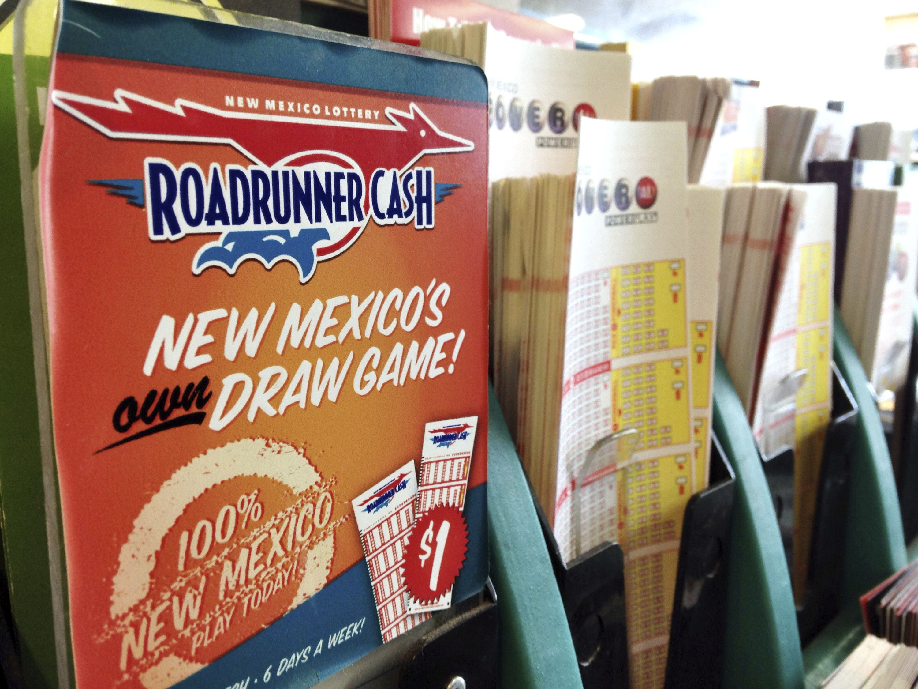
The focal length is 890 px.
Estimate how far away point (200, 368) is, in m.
0.172
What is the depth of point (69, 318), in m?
0.156
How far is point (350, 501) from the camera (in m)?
0.197
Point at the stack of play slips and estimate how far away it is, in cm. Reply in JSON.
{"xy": [780, 329], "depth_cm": 36.4}
